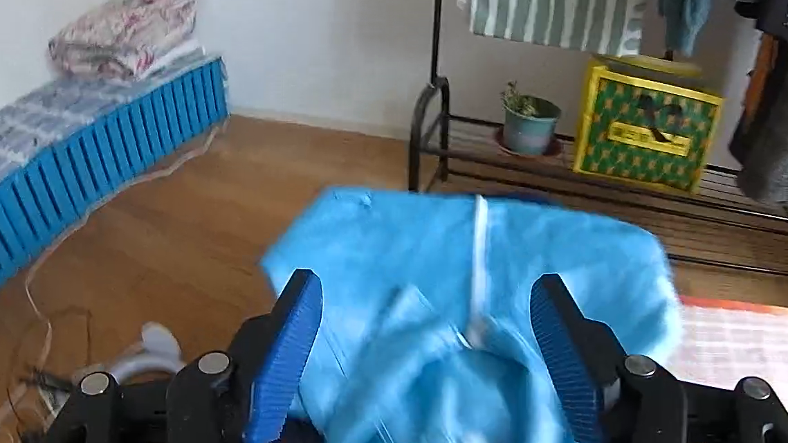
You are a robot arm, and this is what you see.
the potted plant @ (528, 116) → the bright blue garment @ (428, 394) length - 85.4 cm
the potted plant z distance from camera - 103.2 cm
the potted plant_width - 13.2 cm
